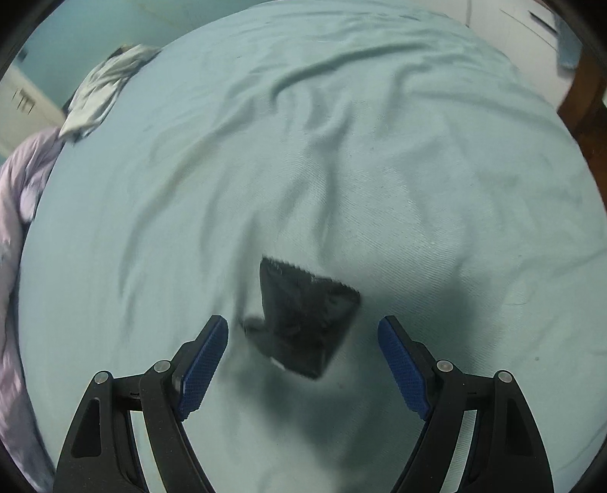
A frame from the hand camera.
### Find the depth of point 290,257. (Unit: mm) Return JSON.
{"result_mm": 105}

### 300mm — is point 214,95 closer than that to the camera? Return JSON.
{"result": true}

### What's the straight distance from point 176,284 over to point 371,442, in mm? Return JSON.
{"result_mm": 125}

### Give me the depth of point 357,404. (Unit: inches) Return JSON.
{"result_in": 3}

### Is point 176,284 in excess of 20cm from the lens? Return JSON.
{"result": false}

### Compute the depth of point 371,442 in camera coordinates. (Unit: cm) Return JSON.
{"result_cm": 7}

